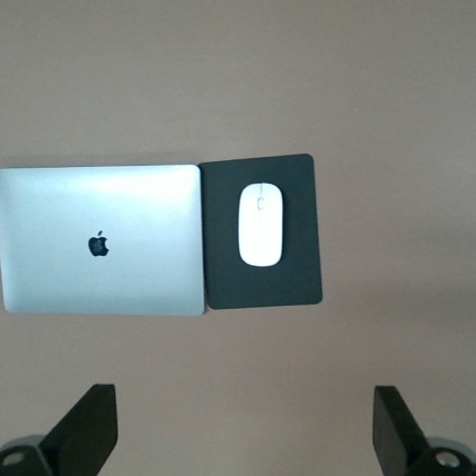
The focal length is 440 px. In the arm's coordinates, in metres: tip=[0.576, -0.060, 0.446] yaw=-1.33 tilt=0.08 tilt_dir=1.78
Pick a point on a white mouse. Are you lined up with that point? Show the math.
White mouse: pixel (262, 199)
Going straight down, the gripper lands at: (291, 259)
Gap right in the image ≈ -0.037 m
Gap up in the image ≈ 0.085 m
Image right, in the arm's axes = (cos(yaw), sin(yaw)) = (cos(-1.33), sin(-1.33)) = (0.238, -0.971)
Image up, in the arm's axes = (-sin(yaw), cos(yaw)) = (0.971, 0.238)
Move = gap right × image right + gap up × image up = -0.037 × (0.238, -0.971) + 0.085 × (0.971, 0.238) = (0.074, 0.056) m
Goal = tip + move = (0.576, -0.060) + (0.074, 0.056) = (0.650, -0.004) m
Distance to move = √(0.074² + 0.056²) = 0.093 m
Lined up (within 0.02 m)? 0.093 ≥ 0.02, so no
